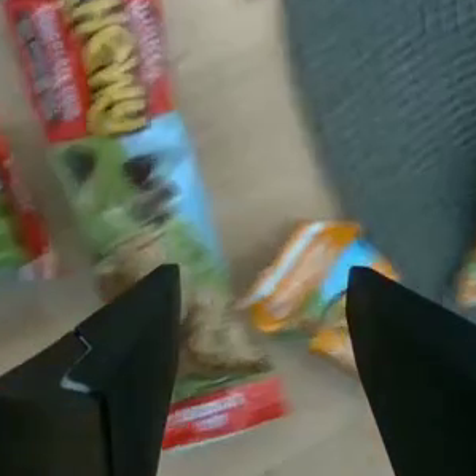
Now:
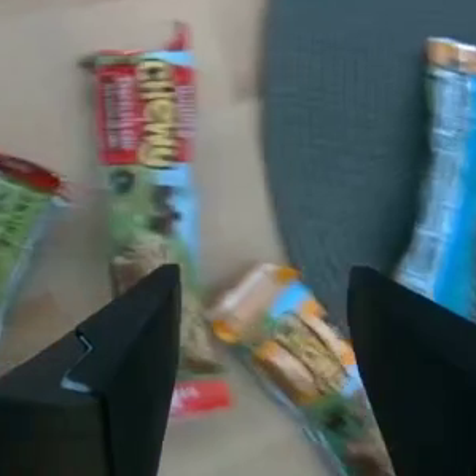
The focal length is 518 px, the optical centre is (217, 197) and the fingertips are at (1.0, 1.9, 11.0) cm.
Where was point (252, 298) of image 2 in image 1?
[299, 270]
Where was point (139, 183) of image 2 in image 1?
[103, 162]
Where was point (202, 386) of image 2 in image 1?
[250, 390]
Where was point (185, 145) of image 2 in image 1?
[163, 87]
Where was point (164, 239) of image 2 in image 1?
[156, 228]
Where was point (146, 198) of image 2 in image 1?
[118, 179]
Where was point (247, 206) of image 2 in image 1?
[277, 150]
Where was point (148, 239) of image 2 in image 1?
[133, 235]
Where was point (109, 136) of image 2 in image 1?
[40, 102]
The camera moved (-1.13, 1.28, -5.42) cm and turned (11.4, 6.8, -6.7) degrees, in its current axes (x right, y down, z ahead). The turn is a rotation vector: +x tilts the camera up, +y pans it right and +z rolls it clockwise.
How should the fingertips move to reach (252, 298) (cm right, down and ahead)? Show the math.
Same point in image 1: (299, 270)
Lens distortion: small
With the camera's turn undone = (299, 270) rotated by (-11.4, -6.8, 6.7) degrees = (224, 384)
Parallax in y = 384 - 298 = 86 px
Pixels from centre = 384 - 197 = 187 px
Depth = (focal length * move down - pixels from centre * move ahead) / parallax = (518 * 1.28 - 187 * (-5.42)) / 86 = (663.04 - (-1013.54)) / 86 = 1676.58 / 86 = 19.5 cm
Right of the camera = (x - centre x) * depth / focal length = (252 - 217) * 19.5 / 518 = 1.3 cm
Down from the camera = (y - centre y) * depth / focal length = (298 - 197) * 19.5 / 518 = 3.8 cm
Offset = (right, down, depth) - fingertips = (1.3, 3.8, 19.5) - (1.0, 1.9, 11.0) = (0.3, 1.9, 8.5) cm
Between the fingers? no
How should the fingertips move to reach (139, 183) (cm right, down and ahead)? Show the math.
Same point in image 1: (103, 162)
Lens distortion: small
With the camera's turn undone = (103, 162) rotated by (-11.4, -6.8, 6.7) degrees = (35, 249)
Parallax in x = 35 - 139 = -104 px
Pixels from centre = 35 - 217 = -182 px
Depth = (focal length * move right - pixels from centre * move ahead) / parallax = (518 * (-1.13) - (-182) * (-5.42)) / (-104) = (-585.34 - 986.44) / (-104) = -1571.78 / (-104) = 15.1 cm
Right of the camera = (x - centre x) * depth / focal length = (139 - 217) * 15.1 / 518 = -2.3 cm
Down from the camera = (y - centre y) * depth / focal length = (183 - 197) * 15.1 / 518 = -0.4 cm
Offset = (right, down, depth) - fingertips = (-2.3, -0.4, 15.1) - (1.0, 1.9, 11.0) = (-3.3, -2.3, 4.1) cm
Between the fingers? no
